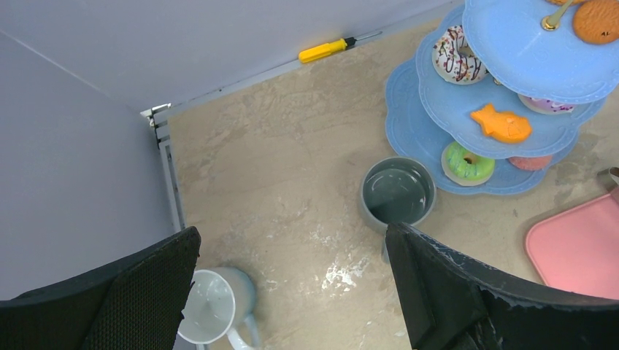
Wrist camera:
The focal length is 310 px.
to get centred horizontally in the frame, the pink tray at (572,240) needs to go left.
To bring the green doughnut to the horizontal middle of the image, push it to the left.
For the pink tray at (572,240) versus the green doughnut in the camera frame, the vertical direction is down.
